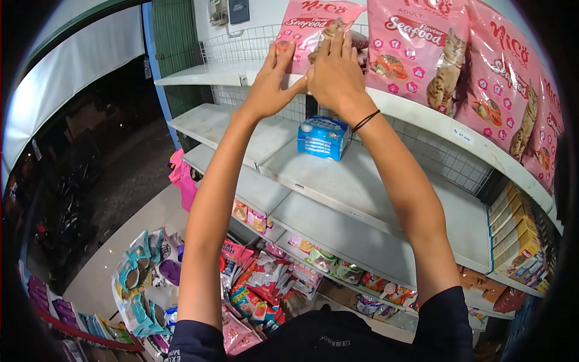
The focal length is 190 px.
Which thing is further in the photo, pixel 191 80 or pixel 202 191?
pixel 191 80

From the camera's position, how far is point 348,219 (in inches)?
29.50

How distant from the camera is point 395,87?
0.237m

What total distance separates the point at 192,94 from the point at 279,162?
3.317 feet

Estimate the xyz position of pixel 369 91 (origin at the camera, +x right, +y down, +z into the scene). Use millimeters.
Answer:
(146, -150, 273)

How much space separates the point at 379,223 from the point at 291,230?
0.436 metres

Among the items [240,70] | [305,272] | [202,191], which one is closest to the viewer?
[202,191]

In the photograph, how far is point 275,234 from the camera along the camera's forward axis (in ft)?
3.588

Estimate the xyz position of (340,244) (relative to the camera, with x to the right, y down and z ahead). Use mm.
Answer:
(226, 273, 707)

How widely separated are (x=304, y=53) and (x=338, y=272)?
0.950 m

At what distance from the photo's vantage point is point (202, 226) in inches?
10.74

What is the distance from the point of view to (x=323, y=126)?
602 millimetres

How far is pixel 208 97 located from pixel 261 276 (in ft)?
4.365

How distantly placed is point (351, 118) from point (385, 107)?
105mm

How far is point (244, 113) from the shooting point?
30.1 centimetres

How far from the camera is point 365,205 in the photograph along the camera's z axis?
0.472 metres

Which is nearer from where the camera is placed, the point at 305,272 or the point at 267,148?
the point at 267,148

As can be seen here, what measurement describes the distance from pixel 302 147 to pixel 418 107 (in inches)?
17.53

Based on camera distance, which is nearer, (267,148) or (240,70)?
(267,148)

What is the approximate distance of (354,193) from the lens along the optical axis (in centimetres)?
51.3

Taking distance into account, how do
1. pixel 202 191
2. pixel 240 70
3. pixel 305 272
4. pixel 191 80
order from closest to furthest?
pixel 202 191 < pixel 191 80 < pixel 240 70 < pixel 305 272

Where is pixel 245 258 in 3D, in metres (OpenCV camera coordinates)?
(-0.269, 0.538, 1.140)

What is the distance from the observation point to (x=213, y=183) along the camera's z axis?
28.9cm
